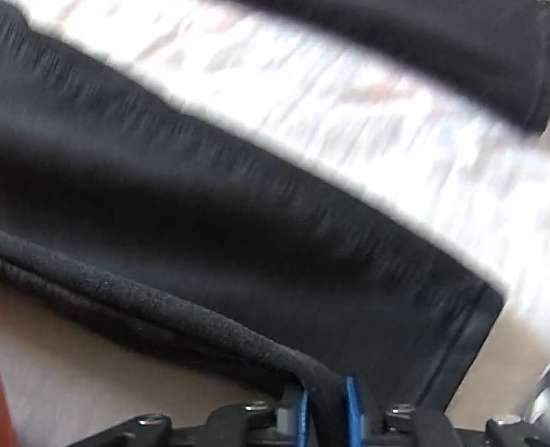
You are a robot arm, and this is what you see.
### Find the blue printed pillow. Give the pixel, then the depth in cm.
No blue printed pillow in this image

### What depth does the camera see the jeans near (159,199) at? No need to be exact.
Approximately 21 cm

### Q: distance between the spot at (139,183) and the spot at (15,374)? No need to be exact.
Approximately 10 cm

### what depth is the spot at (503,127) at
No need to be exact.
Approximately 31 cm

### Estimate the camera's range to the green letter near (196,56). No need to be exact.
No green letter in view

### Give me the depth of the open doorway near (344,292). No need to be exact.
Not in frame

